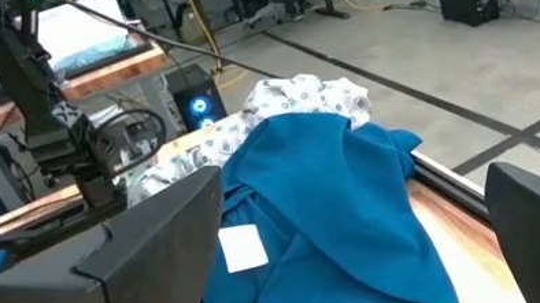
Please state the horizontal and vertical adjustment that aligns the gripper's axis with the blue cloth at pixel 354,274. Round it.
The alignment correction needed for the blue cloth at pixel 354,274 in the gripper frame is 2 cm right and 24 cm down.
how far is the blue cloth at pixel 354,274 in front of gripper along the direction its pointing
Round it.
The along-axis distance from the fingertips to the blue cloth at pixel 354,274 works out to 25 cm.
